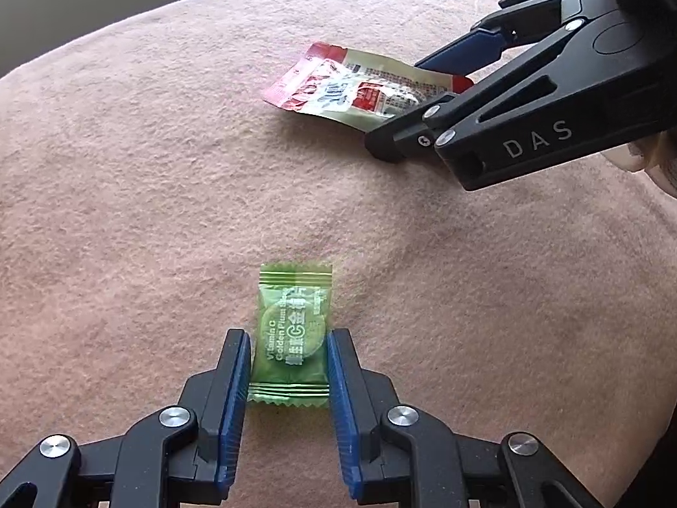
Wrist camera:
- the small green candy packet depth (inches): 5.0
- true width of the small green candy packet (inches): 0.8
